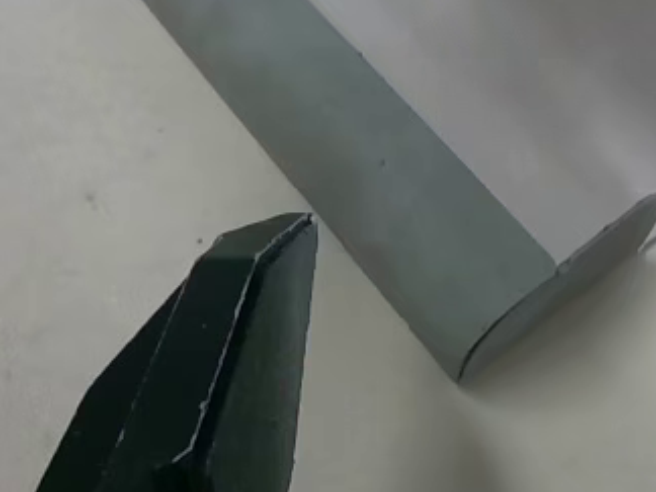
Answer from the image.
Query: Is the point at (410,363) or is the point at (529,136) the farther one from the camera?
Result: The point at (529,136).
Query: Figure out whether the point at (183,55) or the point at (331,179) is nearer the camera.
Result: The point at (331,179).
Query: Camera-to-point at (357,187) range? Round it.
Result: Approx. 0.15 m.
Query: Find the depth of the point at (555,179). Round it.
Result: Approx. 0.18 m.
